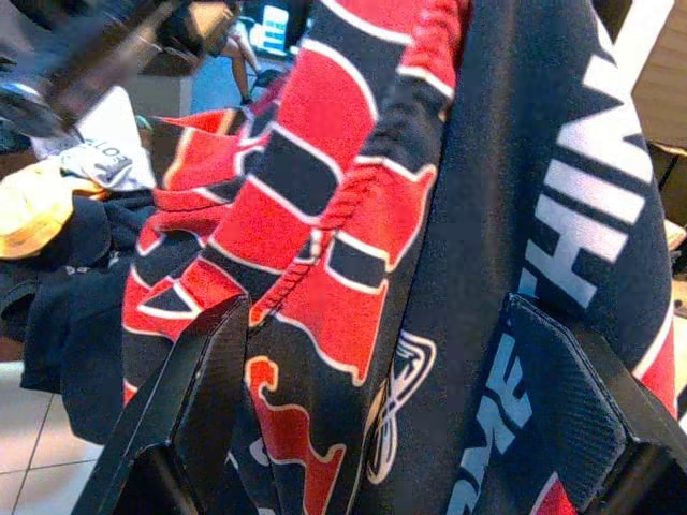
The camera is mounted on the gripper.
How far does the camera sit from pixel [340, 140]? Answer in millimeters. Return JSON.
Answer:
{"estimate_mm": 99}
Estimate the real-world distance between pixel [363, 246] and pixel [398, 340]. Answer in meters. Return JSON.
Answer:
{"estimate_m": 0.028}
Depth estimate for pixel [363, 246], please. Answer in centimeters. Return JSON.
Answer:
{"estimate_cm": 10.4}
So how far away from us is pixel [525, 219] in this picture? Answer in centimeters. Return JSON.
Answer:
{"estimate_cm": 10.5}
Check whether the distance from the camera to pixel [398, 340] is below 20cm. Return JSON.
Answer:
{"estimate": true}
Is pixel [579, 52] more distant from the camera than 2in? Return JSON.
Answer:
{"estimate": true}
